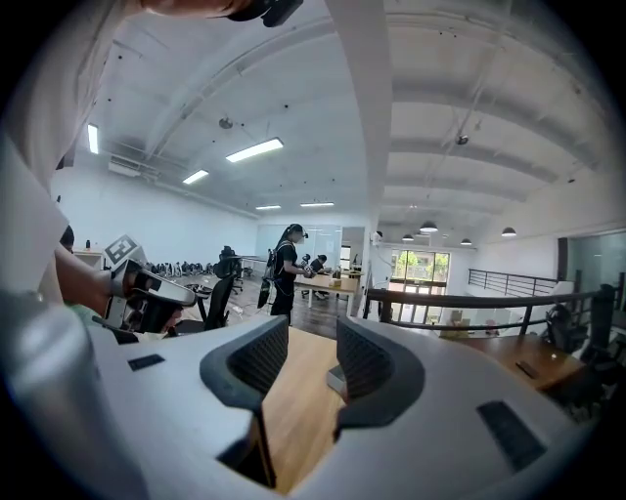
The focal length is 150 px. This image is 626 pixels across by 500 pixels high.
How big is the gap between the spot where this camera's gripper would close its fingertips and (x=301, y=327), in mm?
2426

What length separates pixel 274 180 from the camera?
4875 mm

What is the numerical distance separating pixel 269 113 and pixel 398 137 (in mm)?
2644

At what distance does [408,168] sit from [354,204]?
256.3 cm

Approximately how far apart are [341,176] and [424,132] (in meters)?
2.635

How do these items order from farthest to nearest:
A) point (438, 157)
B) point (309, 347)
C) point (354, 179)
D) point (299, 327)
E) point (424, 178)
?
point (354, 179)
point (424, 178)
point (438, 157)
point (299, 327)
point (309, 347)

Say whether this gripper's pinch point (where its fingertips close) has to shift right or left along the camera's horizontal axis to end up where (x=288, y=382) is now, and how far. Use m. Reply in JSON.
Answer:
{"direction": "left", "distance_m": 0.090}

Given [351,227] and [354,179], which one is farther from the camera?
[351,227]

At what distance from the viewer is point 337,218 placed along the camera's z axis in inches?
228.42

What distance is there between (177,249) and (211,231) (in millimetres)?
1468

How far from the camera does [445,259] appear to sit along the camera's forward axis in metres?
5.021

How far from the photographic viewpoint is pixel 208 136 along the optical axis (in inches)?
98.98

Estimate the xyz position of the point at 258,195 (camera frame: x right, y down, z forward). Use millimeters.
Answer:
(-2465, -2303, 6175)

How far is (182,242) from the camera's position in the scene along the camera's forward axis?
4.072 m

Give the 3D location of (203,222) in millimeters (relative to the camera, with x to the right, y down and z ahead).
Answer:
(-4139, -942, 4767)

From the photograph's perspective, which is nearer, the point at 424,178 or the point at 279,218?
the point at 424,178

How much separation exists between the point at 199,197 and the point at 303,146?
13.214 ft

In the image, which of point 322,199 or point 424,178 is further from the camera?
point 322,199

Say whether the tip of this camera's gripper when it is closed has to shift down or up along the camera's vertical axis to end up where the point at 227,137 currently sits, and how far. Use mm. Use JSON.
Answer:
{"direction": "up", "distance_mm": 2606}

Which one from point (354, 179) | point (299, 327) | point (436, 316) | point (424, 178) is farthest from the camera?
point (436, 316)

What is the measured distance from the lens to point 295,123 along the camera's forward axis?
241.6cm

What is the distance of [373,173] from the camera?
1454mm

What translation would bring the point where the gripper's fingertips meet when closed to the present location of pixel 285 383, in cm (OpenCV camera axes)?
(-10.0, 45.7, 32.2)

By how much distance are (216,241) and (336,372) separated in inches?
247.01

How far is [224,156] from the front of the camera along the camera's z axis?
3.393 m

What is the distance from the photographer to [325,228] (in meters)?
5.909

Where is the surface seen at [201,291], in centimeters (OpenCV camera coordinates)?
(-266.1, 105.2, 290.5)
